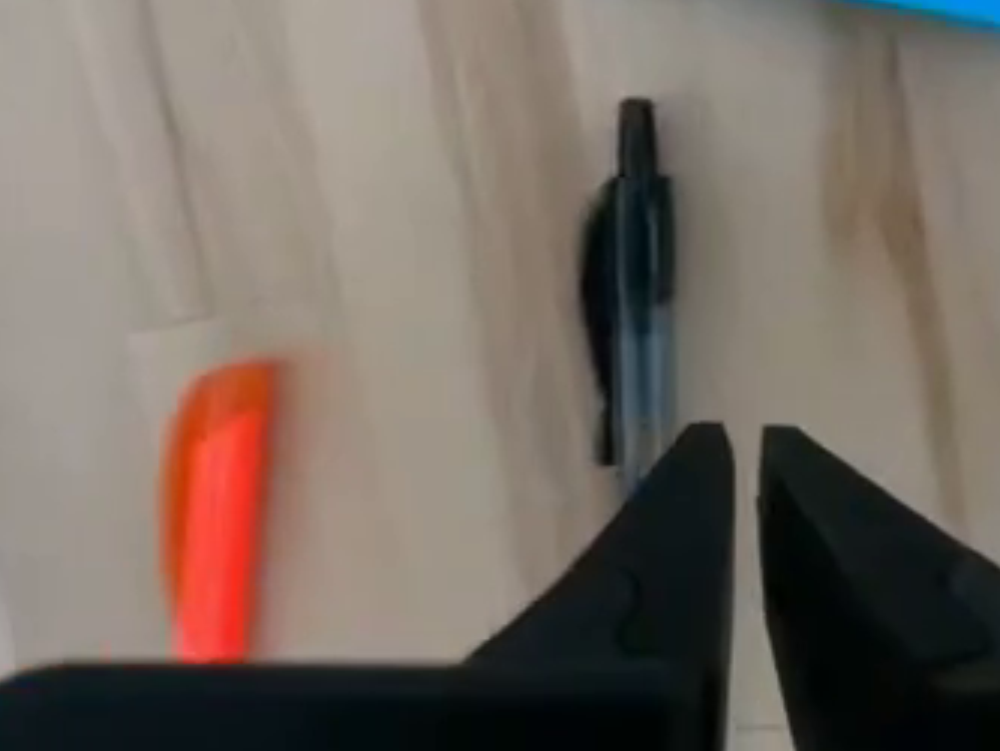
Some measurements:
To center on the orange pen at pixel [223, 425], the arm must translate left.
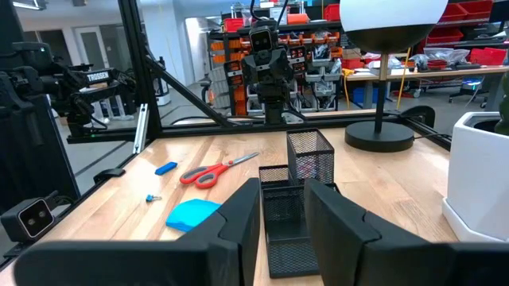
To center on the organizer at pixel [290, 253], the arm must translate right.
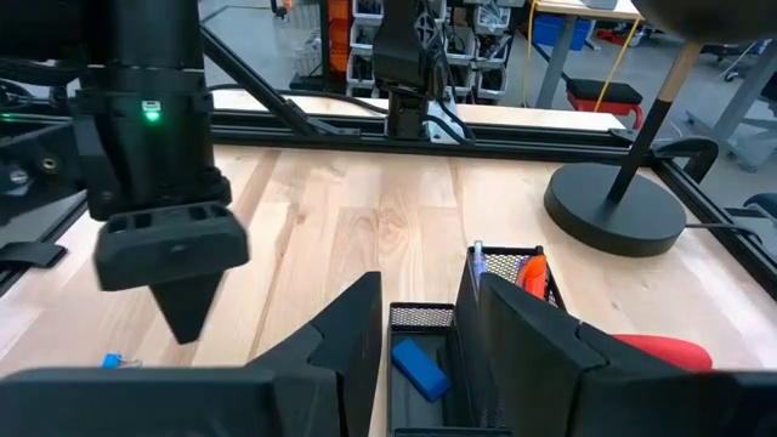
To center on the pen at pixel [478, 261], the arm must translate right.
